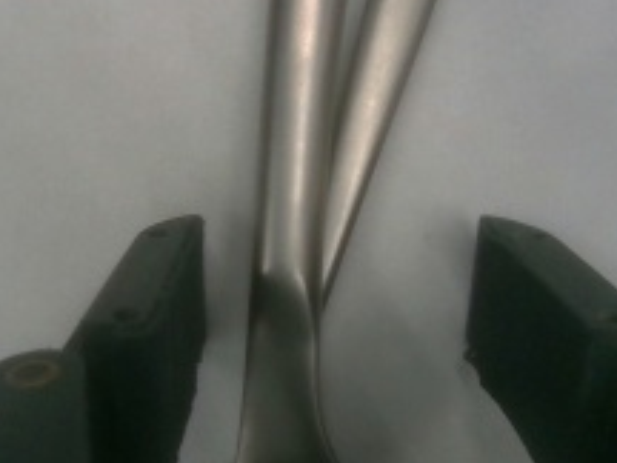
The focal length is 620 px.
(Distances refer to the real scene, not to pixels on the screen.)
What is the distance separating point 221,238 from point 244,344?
1.9 centimetres

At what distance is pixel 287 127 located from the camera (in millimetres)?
106

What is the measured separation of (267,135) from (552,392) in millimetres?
61

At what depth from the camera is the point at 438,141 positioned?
111 millimetres

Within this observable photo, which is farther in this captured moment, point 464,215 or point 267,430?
point 464,215

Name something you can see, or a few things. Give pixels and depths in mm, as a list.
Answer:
- metal cutlery handles (307, 164): 106 mm

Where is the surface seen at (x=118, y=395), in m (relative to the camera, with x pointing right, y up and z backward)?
(-0.021, -0.018, -0.067)

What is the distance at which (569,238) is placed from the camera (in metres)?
0.112

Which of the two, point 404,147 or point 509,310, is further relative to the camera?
point 404,147

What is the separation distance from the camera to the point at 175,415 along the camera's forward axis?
0.251 ft

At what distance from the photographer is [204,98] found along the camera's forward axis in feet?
0.364

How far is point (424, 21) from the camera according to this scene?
109 millimetres

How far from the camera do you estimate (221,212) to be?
111 millimetres

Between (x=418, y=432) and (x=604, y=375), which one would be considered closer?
(x=604, y=375)

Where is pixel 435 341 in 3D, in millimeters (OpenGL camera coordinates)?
(22, -19, -112)

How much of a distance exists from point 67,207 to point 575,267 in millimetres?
84

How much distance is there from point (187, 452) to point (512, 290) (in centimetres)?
6.5

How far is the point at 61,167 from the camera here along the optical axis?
0.111m
